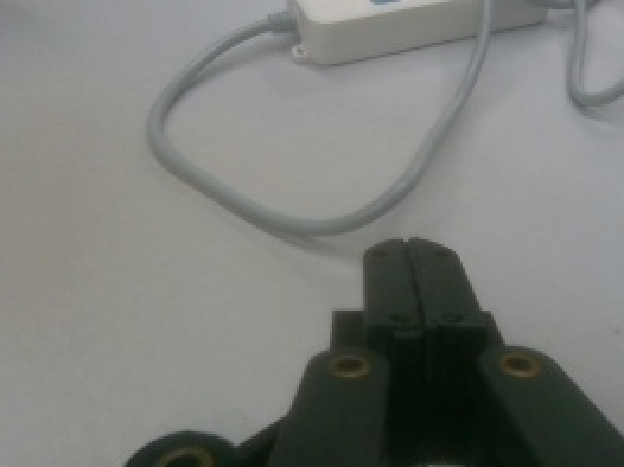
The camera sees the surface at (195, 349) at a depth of 198 mm.
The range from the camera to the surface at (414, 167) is 243 mm.
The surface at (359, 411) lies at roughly 62 mm from the camera.
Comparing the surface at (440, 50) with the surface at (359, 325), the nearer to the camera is the surface at (359, 325).
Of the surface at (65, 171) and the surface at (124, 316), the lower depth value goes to the surface at (124, 316).
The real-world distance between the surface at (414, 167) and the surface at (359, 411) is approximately 193 mm.
